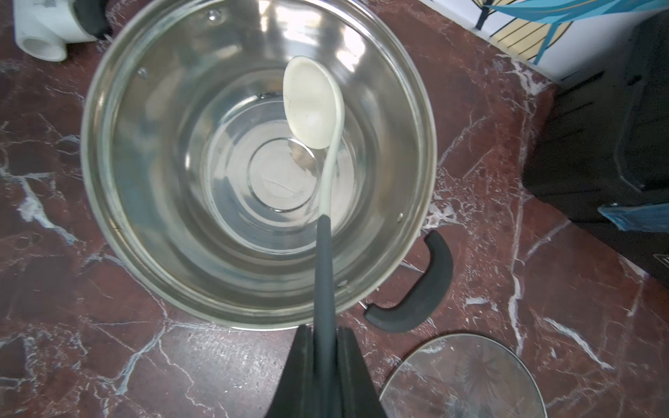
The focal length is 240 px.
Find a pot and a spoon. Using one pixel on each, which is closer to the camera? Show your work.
Pot: at (126, 181), depth ≈ 17.9 cm
Spoon: at (311, 105), depth ≈ 21.9 cm
Compare the depths: 17.9 < 21.9
Closer: pot
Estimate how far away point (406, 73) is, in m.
0.198
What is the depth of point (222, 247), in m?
0.261
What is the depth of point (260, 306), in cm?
18.1
